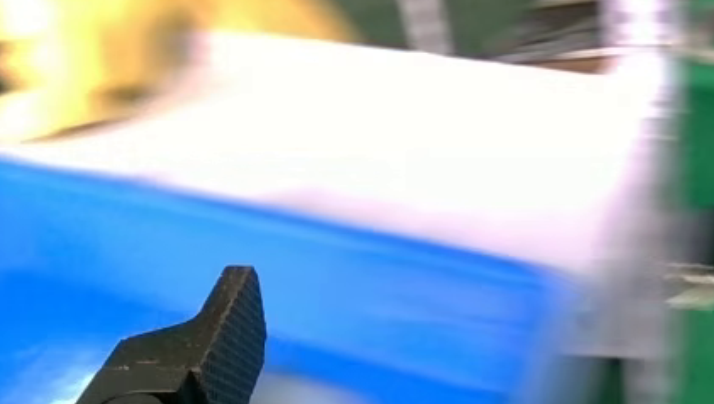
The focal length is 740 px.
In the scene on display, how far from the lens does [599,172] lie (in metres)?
0.609

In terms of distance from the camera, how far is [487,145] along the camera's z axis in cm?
68.5

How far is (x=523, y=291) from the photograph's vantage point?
0.401 meters

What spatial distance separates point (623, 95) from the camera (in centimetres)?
70.5

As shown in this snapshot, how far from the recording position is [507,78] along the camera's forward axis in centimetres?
78.3

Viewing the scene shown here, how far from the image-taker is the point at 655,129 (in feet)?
2.193
